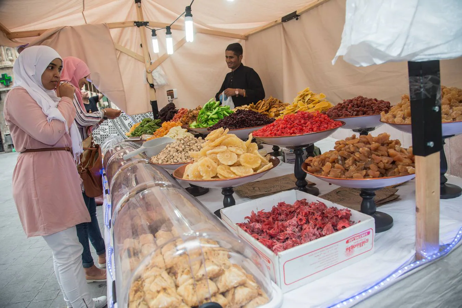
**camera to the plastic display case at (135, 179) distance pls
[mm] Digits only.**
1382

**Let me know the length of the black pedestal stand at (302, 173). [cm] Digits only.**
20.6

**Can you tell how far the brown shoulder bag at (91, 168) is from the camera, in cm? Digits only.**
233.3

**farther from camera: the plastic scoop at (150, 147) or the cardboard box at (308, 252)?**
plastic scoop

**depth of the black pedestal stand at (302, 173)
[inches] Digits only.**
58.0

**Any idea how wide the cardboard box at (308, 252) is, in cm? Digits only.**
25.2

